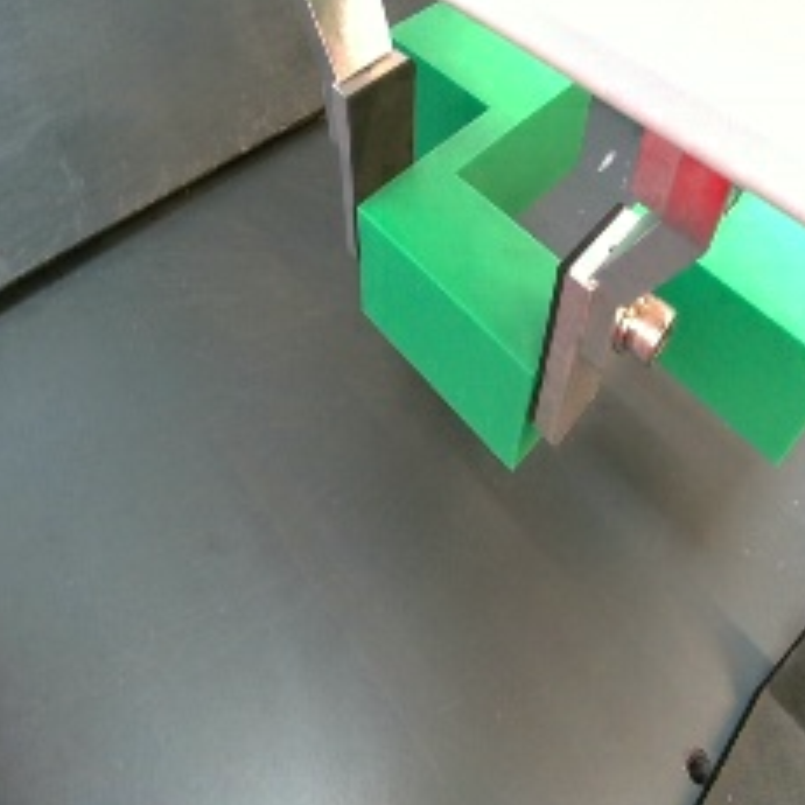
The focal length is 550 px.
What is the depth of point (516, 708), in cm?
16.2
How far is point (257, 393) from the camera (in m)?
0.21
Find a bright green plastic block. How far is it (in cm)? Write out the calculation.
Position in the image: (453, 278)
Edges: (360, 217), (543, 246)
Apparent span = sqrt((543 - 360)^2 + (246 - 217)^2) = 185 px
Physical span ≈ 5.2 cm
Depth = focal length * physical span / apparent span = 550 * 5.2 / 185 = 15.5 cm
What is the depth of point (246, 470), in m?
0.20
